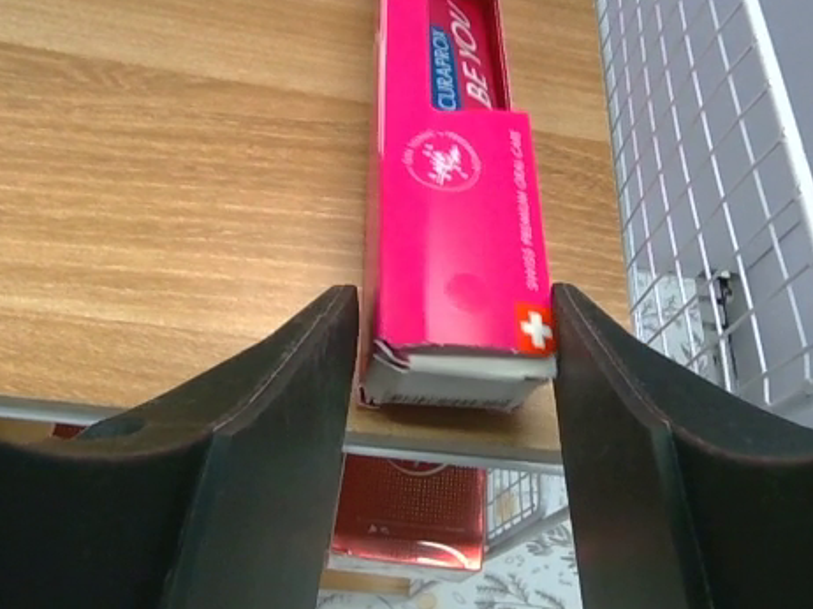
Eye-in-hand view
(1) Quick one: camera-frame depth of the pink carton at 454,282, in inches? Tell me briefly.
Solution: Maybe 5.2in.
